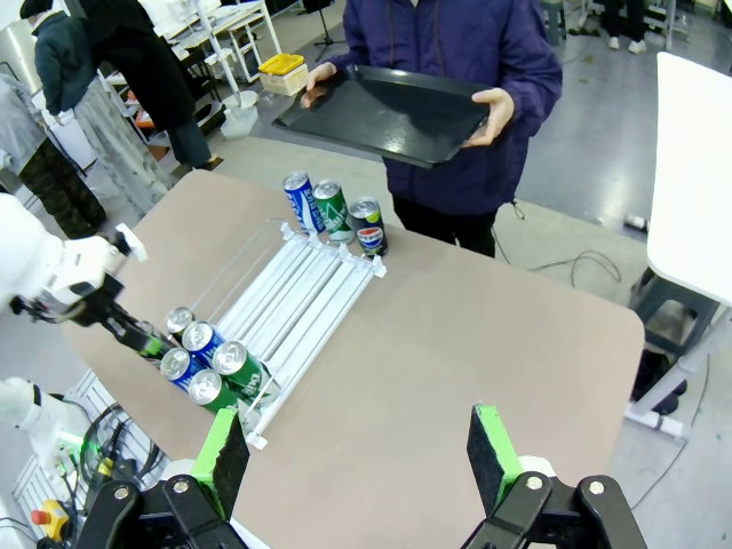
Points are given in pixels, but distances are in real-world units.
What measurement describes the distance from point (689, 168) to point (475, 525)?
0.918 m

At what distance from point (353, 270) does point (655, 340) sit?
4.036ft

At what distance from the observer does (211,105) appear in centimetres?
296.4

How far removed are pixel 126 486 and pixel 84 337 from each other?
0.964 meters

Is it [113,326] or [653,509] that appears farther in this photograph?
[653,509]

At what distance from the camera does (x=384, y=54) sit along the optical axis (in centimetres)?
74.3

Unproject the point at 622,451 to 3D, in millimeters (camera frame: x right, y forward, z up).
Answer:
(933, 1236, -607)

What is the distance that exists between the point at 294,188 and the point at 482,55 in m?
0.427

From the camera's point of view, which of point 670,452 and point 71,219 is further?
point 71,219

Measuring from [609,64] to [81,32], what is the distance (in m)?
3.603

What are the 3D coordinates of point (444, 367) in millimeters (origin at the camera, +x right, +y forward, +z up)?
(118, 624, -127)

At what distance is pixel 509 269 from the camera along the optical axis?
0.700m

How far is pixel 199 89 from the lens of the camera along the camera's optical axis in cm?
288.4

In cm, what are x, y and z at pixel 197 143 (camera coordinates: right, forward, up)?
(-106.2, 235.3, 88.4)

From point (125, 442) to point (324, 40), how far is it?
3892 millimetres

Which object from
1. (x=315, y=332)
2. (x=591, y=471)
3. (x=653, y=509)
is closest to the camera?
(x=591, y=471)

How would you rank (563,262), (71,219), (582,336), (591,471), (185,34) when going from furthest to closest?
1. (185,34)
2. (71,219)
3. (563,262)
4. (582,336)
5. (591,471)

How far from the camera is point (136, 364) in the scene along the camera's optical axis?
2.455 feet

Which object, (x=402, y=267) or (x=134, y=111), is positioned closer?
(x=402, y=267)

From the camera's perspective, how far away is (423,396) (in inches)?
23.80

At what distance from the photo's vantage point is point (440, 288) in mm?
705

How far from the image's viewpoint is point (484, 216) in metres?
1.047

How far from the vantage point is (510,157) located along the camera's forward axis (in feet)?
2.701
